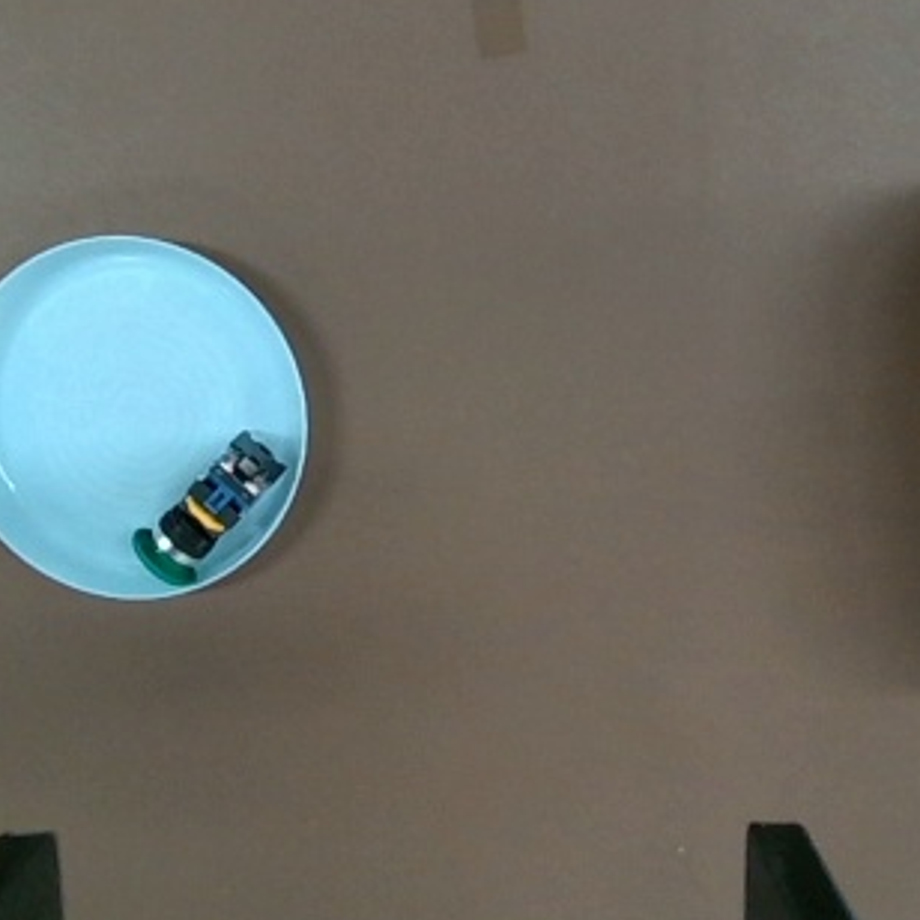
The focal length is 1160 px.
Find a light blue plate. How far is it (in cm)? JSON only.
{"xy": [112, 365], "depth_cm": 59.4}
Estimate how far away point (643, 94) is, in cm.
55.9
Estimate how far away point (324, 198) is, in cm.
57.7
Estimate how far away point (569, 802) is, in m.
0.61
